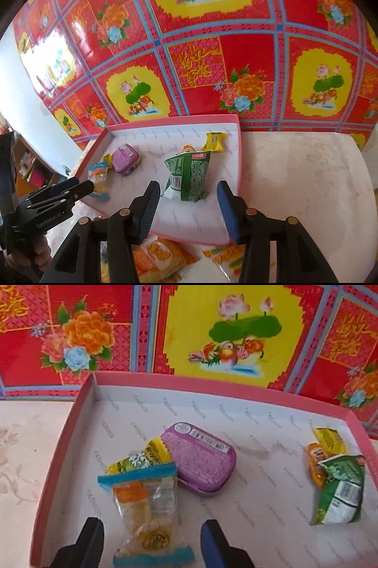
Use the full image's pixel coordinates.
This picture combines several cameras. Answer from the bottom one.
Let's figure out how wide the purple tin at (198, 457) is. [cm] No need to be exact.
The real-world width of the purple tin at (198, 457) is close to 5 centimetres.
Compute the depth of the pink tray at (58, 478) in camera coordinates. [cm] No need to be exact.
In this image, the depth of the pink tray at (58, 478) is roughly 16 centimetres.
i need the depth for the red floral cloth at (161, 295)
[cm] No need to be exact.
The depth of the red floral cloth at (161, 295) is 16 centimetres.
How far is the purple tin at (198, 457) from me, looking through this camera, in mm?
From the lens, the purple tin at (198, 457) is about 179 millimetres away.
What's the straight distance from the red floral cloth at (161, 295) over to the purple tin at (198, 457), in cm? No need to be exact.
The direct distance between the red floral cloth at (161, 295) and the purple tin at (198, 457) works out to 12 centimetres.
